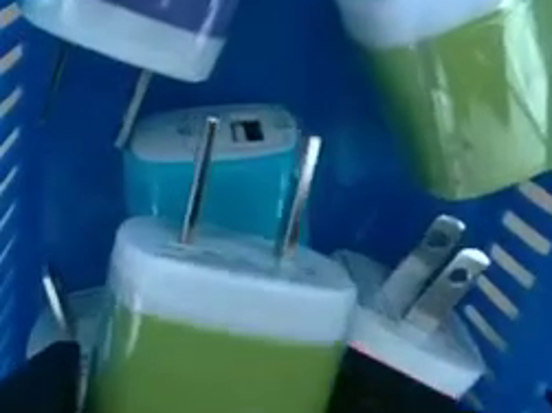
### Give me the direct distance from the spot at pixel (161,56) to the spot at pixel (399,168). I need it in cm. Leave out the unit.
6.5

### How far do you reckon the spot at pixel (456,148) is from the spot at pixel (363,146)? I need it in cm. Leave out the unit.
3.2

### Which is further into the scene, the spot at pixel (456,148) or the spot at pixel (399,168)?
spot at pixel (399,168)

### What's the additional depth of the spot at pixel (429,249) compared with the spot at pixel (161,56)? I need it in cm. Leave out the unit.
5.8

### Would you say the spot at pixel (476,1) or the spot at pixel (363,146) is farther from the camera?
spot at pixel (363,146)

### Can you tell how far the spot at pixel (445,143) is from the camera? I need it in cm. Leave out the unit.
10.9

